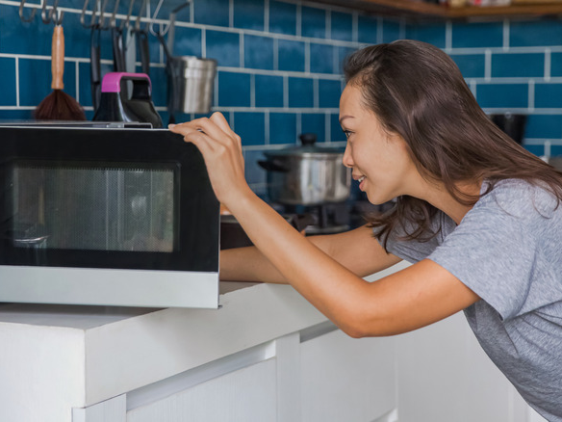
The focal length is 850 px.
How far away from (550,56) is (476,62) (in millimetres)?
266

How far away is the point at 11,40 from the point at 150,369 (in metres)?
0.79

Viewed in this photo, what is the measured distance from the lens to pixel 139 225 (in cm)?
115

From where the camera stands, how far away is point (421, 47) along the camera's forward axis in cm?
122

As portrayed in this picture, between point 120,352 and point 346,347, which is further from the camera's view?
point 346,347

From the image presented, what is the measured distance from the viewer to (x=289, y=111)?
2580 millimetres

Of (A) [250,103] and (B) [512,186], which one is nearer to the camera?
(B) [512,186]

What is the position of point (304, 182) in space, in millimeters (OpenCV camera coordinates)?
(61, -74, 2214)

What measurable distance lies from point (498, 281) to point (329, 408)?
655 mm

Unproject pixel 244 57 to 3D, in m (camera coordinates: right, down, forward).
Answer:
(-0.10, -0.42, 2.35)

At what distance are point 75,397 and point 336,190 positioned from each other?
127 centimetres

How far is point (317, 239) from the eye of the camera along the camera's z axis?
155 centimetres

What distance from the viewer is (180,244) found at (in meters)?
1.15

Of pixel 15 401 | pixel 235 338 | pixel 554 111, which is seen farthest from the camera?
pixel 554 111

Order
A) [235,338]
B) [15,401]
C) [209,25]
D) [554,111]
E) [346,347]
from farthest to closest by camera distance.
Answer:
[554,111], [209,25], [346,347], [235,338], [15,401]

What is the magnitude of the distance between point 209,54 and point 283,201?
1.42 feet

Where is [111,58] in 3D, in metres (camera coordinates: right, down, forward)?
(-0.37, -0.34, 1.88)

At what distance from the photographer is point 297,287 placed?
1106 millimetres

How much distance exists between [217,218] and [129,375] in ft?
0.80

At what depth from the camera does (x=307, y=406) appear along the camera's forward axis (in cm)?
155

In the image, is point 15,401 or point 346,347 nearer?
point 15,401

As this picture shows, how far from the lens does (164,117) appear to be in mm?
2048

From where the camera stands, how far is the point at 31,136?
1.17m
